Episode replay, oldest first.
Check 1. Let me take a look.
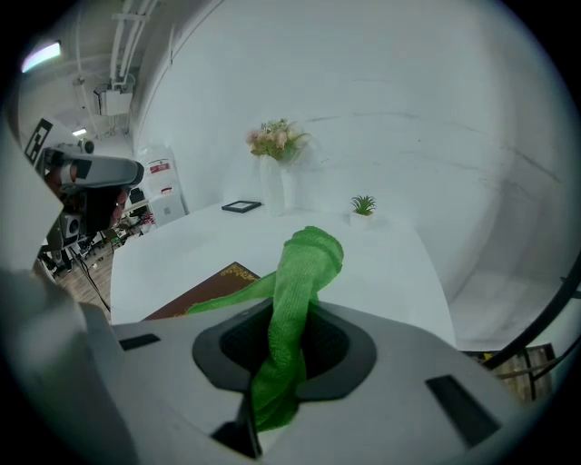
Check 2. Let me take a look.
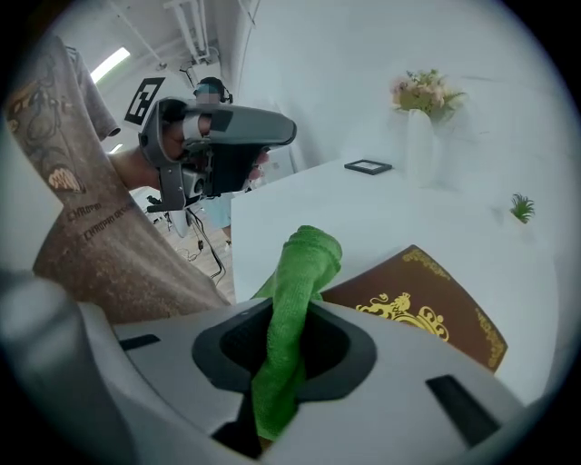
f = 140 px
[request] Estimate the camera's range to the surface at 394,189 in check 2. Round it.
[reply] 0.32 meters
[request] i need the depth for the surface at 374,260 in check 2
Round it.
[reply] 0.18 meters
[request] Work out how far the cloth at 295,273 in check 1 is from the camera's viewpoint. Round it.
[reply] 0.08 meters
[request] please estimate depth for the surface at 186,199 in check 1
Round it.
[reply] 1.06 meters
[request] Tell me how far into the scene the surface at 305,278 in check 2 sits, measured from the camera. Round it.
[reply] 0.08 meters
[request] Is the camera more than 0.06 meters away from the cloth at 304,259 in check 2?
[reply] yes
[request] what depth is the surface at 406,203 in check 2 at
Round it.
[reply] 0.26 meters
